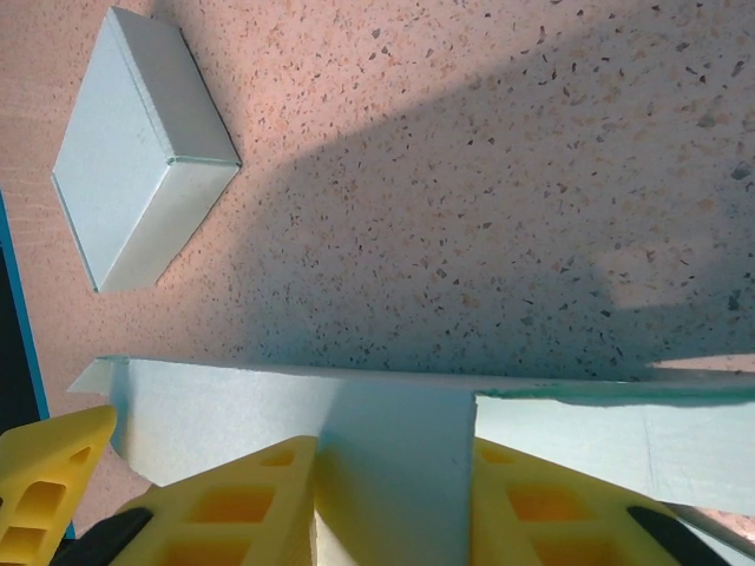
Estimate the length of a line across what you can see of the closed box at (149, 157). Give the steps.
True span ≈ 17.1 cm
Opposite edges: (105, 291), (187, 46)
Span in pixels = √((187 - 105)² + (291 - 46)²) = 258 px
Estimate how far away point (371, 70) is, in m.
0.200
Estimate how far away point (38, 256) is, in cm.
51.9
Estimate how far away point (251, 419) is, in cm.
10.9
